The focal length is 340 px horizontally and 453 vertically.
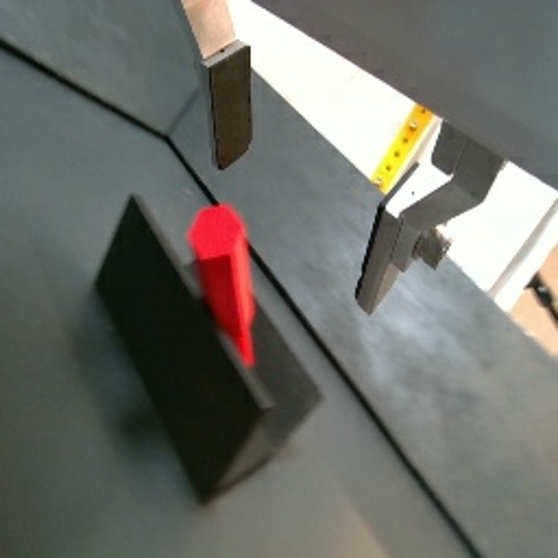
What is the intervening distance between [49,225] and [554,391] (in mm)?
468

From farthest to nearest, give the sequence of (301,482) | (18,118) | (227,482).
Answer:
(18,118)
(301,482)
(227,482)

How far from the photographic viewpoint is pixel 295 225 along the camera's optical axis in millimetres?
449

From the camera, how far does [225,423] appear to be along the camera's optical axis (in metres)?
0.15

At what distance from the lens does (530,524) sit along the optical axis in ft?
0.99

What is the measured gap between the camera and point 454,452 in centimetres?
32.7

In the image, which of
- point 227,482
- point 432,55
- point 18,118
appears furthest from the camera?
point 18,118

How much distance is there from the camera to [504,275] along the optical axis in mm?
451

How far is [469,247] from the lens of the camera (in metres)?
0.49

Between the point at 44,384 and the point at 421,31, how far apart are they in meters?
0.16

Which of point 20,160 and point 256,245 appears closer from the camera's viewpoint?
point 20,160

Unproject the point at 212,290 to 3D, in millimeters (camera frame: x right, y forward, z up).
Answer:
(-26, 149, -3)

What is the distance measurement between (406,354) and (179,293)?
0.29 m

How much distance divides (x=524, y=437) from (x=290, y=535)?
0.29 metres

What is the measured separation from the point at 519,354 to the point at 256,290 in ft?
0.96

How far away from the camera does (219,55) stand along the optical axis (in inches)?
5.35

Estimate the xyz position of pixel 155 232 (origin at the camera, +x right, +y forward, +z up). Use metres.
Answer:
(-0.061, 0.179, 0.019)

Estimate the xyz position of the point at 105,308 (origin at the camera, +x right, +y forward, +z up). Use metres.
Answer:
(-0.096, 0.195, -0.012)

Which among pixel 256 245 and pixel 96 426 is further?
pixel 256 245

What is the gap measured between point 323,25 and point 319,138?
0.47 m

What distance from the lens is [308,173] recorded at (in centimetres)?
49.3

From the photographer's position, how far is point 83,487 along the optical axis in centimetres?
12.5

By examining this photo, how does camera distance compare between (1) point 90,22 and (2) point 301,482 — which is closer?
(2) point 301,482
